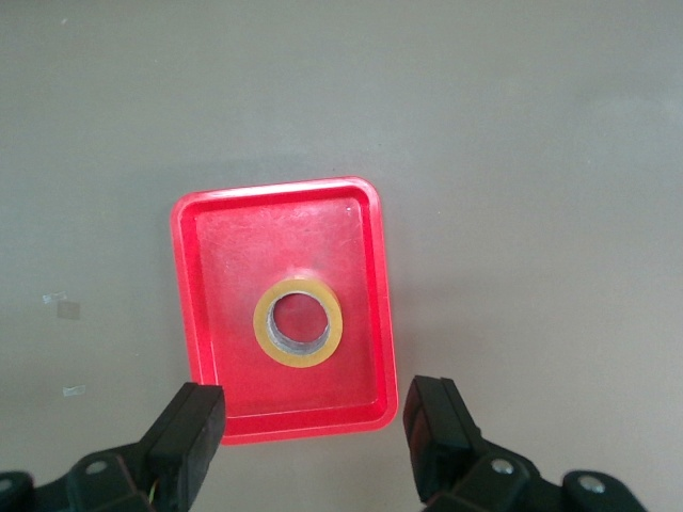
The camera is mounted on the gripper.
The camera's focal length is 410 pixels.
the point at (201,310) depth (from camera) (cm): 55
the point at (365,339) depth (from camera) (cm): 57
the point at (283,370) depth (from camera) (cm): 57
